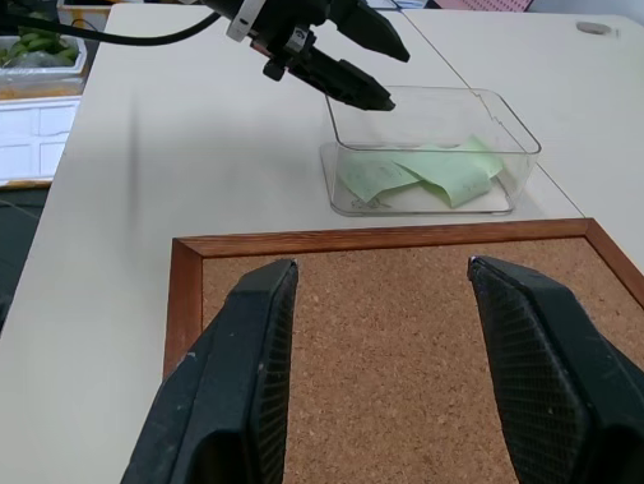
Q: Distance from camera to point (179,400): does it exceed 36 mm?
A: Yes.
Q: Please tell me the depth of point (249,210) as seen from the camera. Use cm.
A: 34.8 cm.
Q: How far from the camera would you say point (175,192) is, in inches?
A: 14.1 in.
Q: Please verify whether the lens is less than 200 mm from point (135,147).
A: No.
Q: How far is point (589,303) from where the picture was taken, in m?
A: 0.297 m.
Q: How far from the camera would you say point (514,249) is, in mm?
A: 328 mm.
